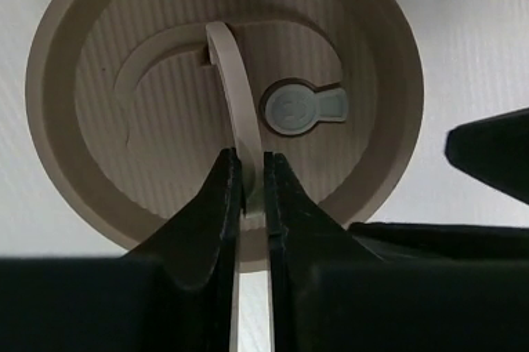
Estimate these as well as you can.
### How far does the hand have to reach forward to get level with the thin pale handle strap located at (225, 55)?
19 mm

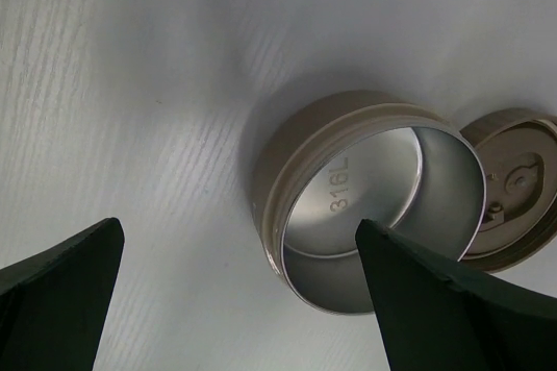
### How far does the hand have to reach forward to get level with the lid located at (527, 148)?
99 mm

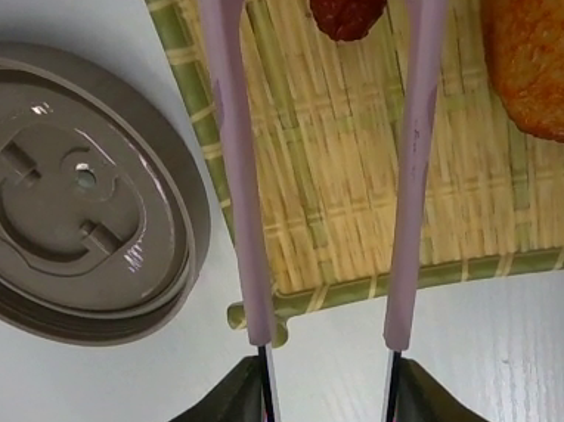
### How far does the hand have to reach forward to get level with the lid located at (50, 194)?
87 mm

